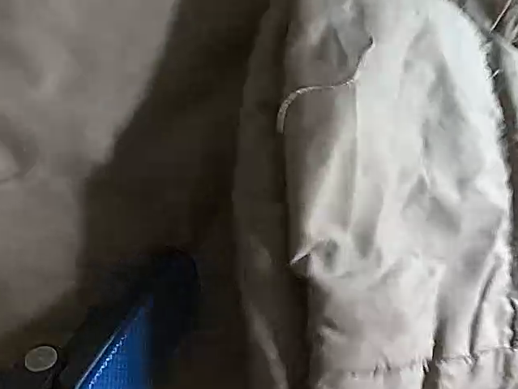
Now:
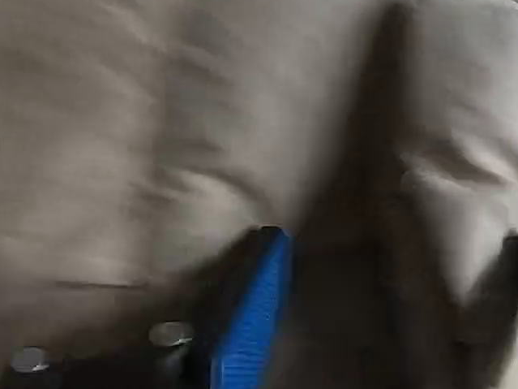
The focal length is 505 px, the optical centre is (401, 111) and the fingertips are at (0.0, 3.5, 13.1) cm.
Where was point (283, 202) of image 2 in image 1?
[52, 161]
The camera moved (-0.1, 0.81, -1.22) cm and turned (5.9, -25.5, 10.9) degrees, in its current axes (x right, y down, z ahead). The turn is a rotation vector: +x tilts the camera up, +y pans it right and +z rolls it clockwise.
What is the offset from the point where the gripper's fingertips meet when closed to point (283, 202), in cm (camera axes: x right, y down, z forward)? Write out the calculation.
Match in image 1: (52, 161)
Lens distortion: too large to triangulate
Depth: about 11.8 cm
Right of the camera: about -2.9 cm
Down from the camera: about 2.2 cm
From the fingertips = (right, down, depth) - fingertips = (-2.9, 2.2, 11.8) - (0.0, 3.5, 13.1) = (-2.9, -1.3, -1.3) cm
Is that point where the fingertips would close? maybe
